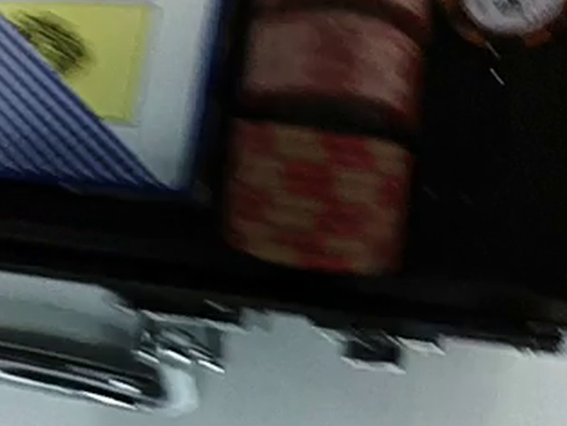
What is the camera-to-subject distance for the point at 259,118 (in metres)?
0.130

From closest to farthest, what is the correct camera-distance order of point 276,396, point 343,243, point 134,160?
point 343,243, point 134,160, point 276,396

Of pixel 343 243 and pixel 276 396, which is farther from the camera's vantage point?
pixel 276 396

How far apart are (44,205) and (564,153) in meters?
0.126

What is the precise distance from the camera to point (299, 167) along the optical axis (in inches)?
4.88

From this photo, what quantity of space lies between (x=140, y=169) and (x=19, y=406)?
0.270ft

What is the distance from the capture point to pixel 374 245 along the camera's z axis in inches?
4.89

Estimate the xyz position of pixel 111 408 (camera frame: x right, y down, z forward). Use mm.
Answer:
(-48, 54, 164)

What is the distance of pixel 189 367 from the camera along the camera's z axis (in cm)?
15.5

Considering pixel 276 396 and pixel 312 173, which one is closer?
pixel 312 173

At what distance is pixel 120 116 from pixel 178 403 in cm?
7.8

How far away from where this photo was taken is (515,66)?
0.148 meters

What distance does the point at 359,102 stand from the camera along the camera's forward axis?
12.5 centimetres

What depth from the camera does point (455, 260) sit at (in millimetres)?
138

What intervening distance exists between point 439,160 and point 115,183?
0.079 meters

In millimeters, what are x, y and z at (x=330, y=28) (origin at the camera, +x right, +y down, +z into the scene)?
(10, -39, 126)

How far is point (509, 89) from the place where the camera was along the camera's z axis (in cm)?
14.8

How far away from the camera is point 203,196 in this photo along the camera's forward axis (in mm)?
141

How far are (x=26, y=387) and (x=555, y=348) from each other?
0.138m

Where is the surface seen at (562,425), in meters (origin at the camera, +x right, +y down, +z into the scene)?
(0.081, 0.059, 0.160)

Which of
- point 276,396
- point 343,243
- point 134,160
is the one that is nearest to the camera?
point 343,243

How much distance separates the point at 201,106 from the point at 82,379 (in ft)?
0.260

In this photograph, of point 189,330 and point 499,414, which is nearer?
point 189,330
